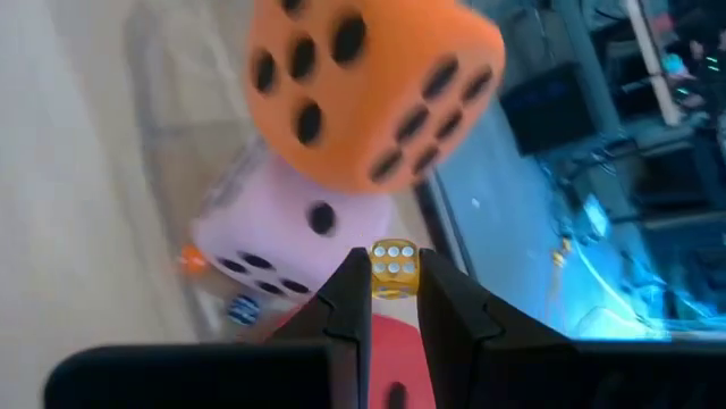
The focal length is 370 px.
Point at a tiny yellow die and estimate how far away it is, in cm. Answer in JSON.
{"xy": [394, 253], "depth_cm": 10.6}
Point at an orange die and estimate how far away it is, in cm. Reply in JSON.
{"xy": [371, 75], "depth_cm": 11.9}
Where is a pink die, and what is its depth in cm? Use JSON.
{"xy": [278, 228], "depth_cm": 16.9}
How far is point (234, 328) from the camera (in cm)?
21.9
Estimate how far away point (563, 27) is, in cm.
238.1
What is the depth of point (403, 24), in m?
0.112
